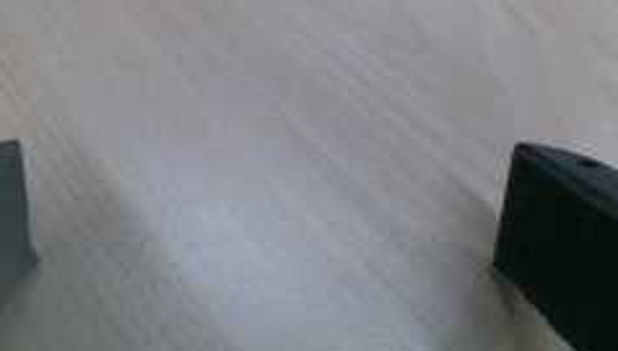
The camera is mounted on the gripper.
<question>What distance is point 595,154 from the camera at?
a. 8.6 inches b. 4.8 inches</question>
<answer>b</answer>
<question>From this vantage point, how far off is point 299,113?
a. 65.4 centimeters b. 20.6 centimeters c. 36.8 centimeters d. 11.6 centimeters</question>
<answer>d</answer>
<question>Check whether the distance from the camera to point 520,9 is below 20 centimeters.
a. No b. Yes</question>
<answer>b</answer>
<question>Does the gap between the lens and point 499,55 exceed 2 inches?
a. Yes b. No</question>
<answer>a</answer>
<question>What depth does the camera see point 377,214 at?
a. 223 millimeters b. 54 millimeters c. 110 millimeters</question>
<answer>c</answer>
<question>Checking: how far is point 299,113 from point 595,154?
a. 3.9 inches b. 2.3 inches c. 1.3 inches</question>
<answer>b</answer>
